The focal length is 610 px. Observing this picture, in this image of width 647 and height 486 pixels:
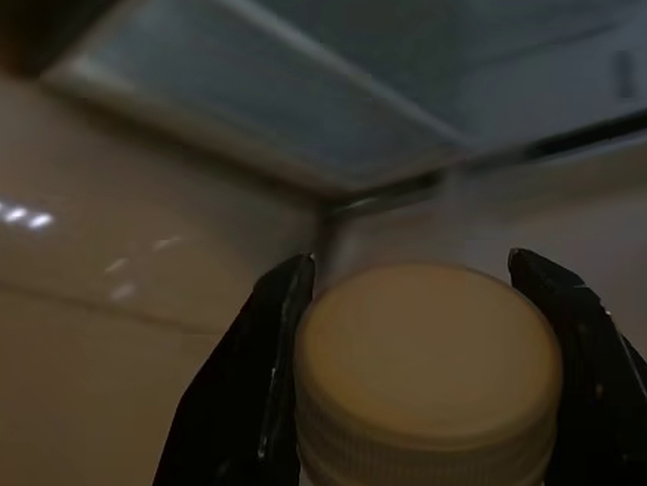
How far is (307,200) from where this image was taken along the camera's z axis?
0.933 m

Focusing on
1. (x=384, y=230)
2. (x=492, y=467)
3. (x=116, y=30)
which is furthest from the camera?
(x=384, y=230)

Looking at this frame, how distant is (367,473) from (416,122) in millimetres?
735

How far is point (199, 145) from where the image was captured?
0.821 metres

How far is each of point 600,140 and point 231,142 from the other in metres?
0.460

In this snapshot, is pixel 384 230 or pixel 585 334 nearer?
pixel 585 334

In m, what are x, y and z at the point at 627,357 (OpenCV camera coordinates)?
(0.035, 0.013, 0.067)

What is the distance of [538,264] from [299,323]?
40 millimetres

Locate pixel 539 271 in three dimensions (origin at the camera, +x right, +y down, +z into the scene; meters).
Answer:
(0.032, 0.004, 0.088)

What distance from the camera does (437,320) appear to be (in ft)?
0.245

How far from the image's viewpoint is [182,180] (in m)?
0.831

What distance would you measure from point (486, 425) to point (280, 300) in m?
0.032

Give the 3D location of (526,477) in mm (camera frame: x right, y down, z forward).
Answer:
(24, 27, 69)

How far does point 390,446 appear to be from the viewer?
6.6 centimetres

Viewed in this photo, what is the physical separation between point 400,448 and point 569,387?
0.021 metres

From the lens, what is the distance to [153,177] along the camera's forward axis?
819 millimetres

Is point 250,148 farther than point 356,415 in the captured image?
Yes

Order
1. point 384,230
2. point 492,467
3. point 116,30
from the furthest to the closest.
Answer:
1. point 384,230
2. point 116,30
3. point 492,467

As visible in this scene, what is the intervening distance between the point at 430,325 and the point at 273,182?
0.830 metres

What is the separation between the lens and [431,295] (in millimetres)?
78

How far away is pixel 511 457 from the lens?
6.7 cm

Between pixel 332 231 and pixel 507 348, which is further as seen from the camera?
pixel 332 231

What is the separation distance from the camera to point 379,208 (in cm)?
90.2
